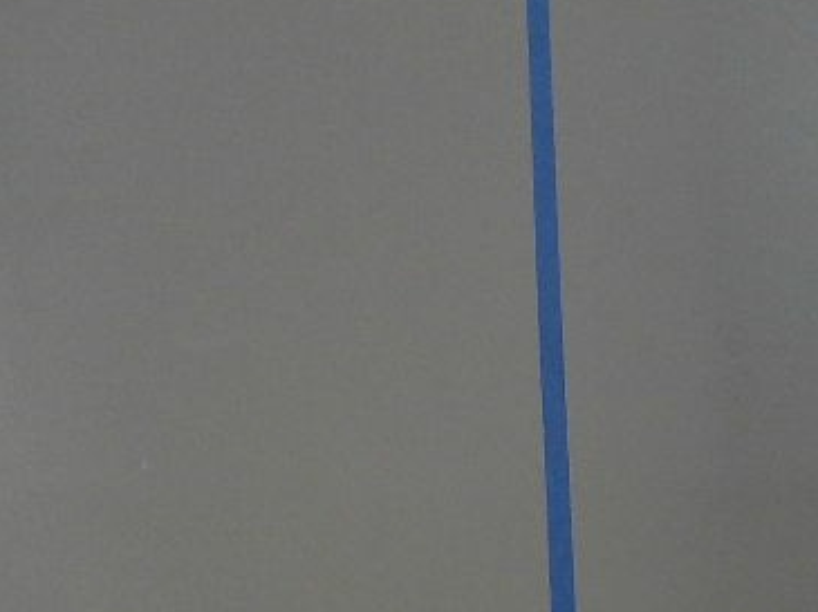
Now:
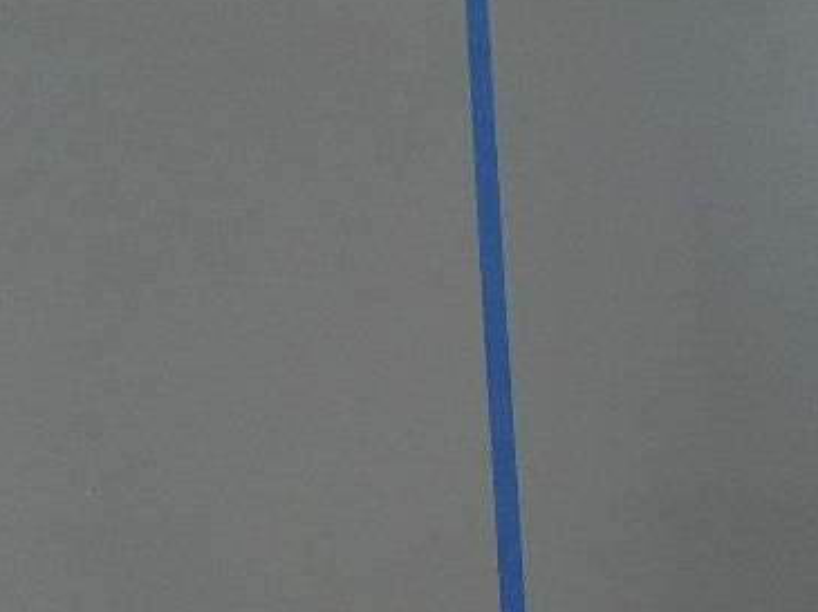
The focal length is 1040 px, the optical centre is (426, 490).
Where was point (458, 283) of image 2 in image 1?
[513, 266]
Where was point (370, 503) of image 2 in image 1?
[423, 481]
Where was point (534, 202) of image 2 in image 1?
[590, 188]
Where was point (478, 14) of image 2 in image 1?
[537, 2]
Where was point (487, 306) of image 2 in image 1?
[542, 289]
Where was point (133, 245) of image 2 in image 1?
[193, 222]
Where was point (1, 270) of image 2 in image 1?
[63, 244]
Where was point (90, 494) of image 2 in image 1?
[147, 466]
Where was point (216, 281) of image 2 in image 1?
[274, 259]
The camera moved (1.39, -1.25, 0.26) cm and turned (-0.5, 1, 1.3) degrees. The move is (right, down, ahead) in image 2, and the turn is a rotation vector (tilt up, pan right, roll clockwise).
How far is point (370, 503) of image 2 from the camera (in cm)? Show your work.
Same point in image 1: (423, 481)
Lens distortion: small
Corrected for the turn = (423, 481) rotated by (0.5, -1, -1.3) degrees = (405, 472)
Shift in x = 405 - 370 = 35 px
Pixels from centre = 405 - 426 = -21 px
Depth = (focal length * move right - pixels from centre * move ahead) / shift = (1040 * 1.39 - (-21) * 0.26) / 35 = (1445.6 - (-5.46)) / 35 = 1451.06 / 35 = 41.5 cm
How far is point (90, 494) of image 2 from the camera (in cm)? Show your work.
Same point in image 1: (147, 466)
Lens distortion: small
Corrected for the turn = (147, 466) rotated by (0.5, -1, -1.3) degrees = (127, 463)
Shift in x = 127 - 90 = 37 px
Pixels from centre = 127 - 426 = -299 px
Depth = (focal length * move right - pixels from centre * move ahead) / shift = (1040 * 1.39 - (-299) * 0.26) / 37 = (1445.6 - (-77.74)) / 37 = 1523.34 / 37 = 41.2 cm
